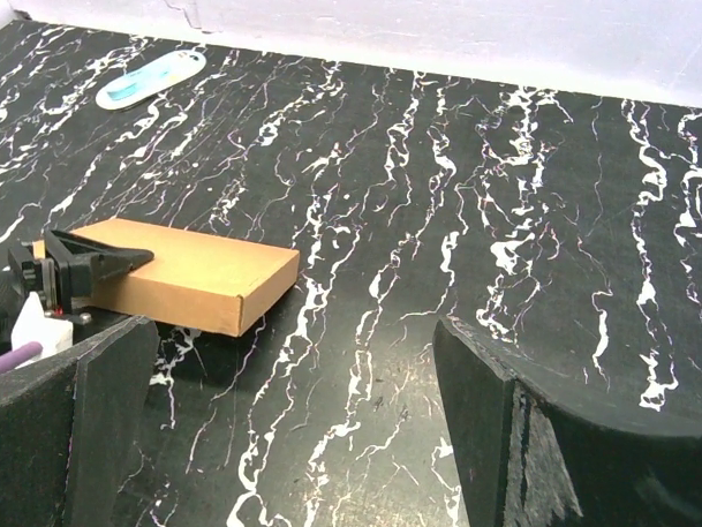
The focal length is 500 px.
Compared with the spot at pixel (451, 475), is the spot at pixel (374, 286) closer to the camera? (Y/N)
N.

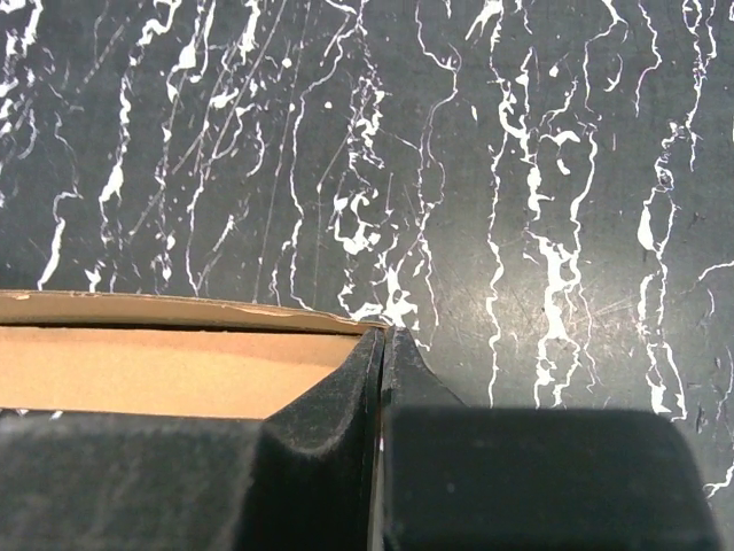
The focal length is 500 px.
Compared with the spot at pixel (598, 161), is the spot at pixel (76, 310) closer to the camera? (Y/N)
Y.

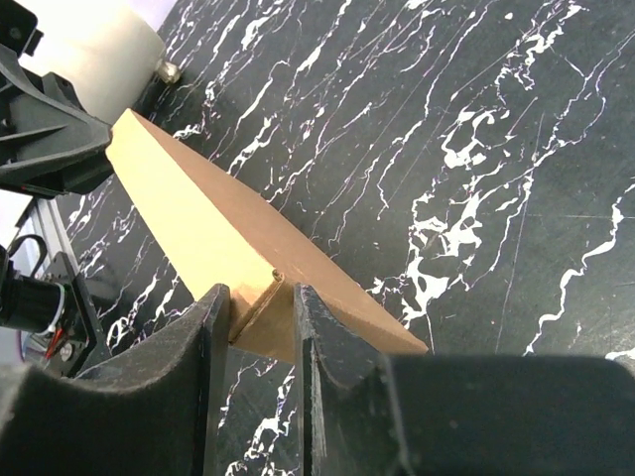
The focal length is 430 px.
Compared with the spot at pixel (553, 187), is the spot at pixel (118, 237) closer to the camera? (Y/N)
N.

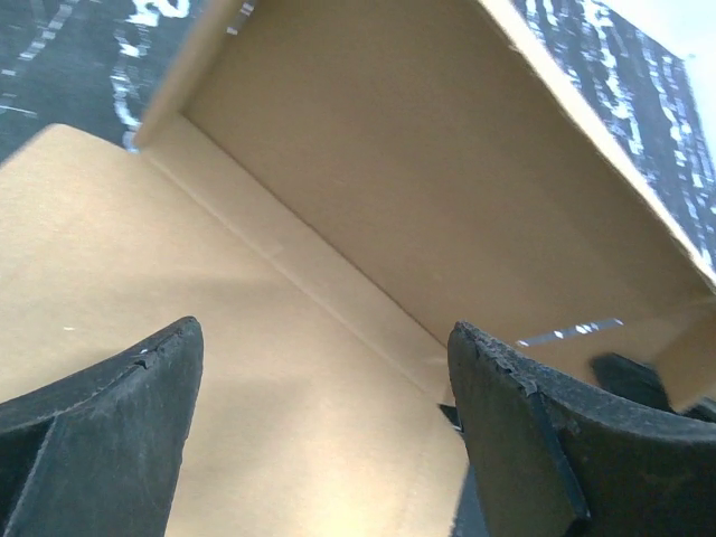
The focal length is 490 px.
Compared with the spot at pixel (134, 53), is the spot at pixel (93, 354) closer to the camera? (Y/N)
Y.

